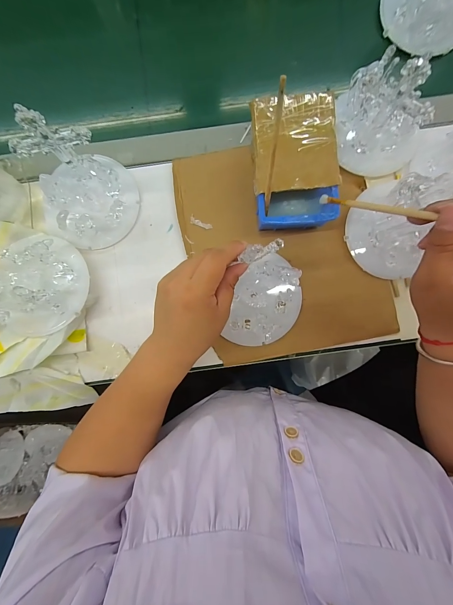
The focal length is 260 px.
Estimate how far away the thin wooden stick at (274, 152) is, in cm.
26.7
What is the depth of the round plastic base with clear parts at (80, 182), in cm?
30.4
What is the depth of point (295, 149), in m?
0.306
